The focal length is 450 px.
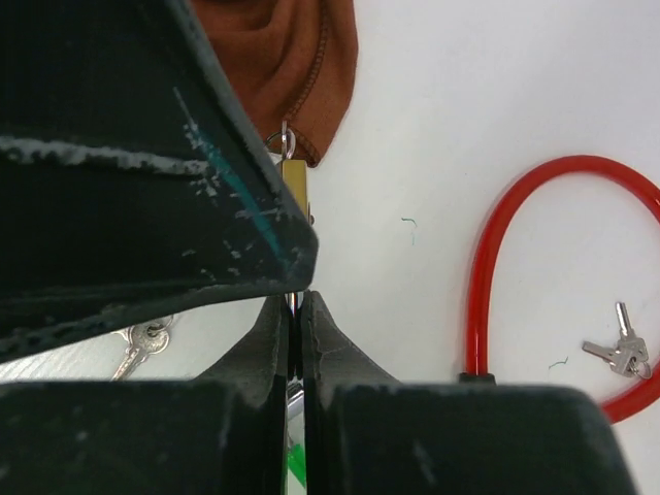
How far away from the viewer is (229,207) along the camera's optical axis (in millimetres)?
77

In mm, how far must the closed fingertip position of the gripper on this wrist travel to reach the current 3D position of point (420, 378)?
148

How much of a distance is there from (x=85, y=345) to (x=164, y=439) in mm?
221

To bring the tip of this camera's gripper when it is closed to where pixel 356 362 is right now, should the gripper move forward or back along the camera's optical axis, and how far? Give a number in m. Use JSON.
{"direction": "back", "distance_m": 0.061}

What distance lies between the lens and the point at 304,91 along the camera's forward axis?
0.876 ft

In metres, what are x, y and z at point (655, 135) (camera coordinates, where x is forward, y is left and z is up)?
(0.358, -0.251, 0.086)

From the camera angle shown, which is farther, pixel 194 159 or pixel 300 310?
pixel 300 310

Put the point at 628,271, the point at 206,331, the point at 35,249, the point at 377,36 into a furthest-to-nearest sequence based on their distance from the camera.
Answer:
the point at 628,271 > the point at 377,36 > the point at 206,331 > the point at 35,249

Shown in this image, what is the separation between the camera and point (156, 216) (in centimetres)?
6.8

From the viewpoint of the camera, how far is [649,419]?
309mm

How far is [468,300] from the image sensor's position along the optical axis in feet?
0.929

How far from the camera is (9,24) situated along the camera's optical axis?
0.049m

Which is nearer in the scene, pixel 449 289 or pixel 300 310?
pixel 300 310

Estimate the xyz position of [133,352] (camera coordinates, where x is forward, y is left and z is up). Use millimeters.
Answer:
(223, 101, -54)

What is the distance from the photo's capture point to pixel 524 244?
30.5 cm

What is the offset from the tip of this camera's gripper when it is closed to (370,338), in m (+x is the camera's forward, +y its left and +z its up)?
(0.114, -0.035, -0.036)

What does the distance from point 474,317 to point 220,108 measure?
0.239 m

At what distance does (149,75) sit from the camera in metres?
0.061

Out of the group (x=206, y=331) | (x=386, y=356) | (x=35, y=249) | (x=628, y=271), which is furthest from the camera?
(x=628, y=271)

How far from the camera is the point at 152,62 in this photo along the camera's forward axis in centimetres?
6.1

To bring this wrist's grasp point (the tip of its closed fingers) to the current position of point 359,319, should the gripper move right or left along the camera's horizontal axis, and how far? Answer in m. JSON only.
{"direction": "right", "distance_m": 0.028}

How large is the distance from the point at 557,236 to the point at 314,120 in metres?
0.185

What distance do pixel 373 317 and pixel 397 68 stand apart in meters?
0.166

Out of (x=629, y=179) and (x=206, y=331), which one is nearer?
(x=206, y=331)

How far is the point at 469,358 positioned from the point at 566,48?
250 mm

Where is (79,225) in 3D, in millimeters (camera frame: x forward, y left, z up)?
(59, 35, 3)

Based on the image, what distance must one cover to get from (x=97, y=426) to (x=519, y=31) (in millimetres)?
385
